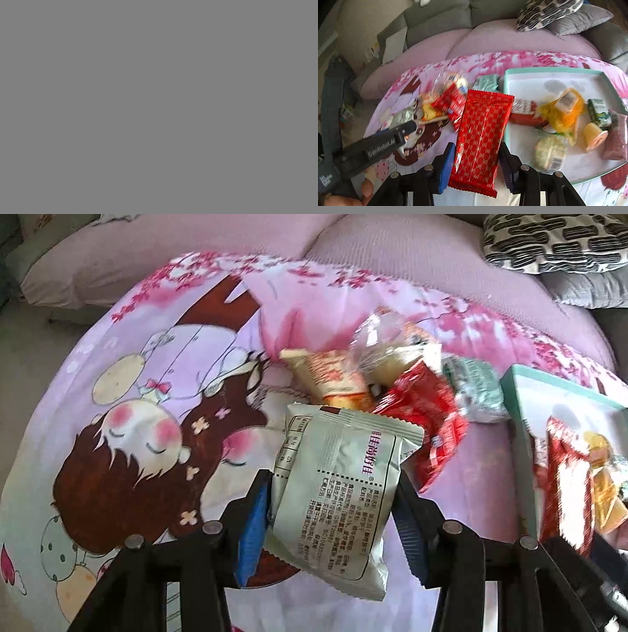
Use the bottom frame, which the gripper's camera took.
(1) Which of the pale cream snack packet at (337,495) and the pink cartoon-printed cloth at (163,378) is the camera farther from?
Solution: the pink cartoon-printed cloth
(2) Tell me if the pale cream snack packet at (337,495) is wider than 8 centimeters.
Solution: no
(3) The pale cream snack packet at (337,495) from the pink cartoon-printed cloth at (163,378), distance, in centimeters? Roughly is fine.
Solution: 20 centimeters
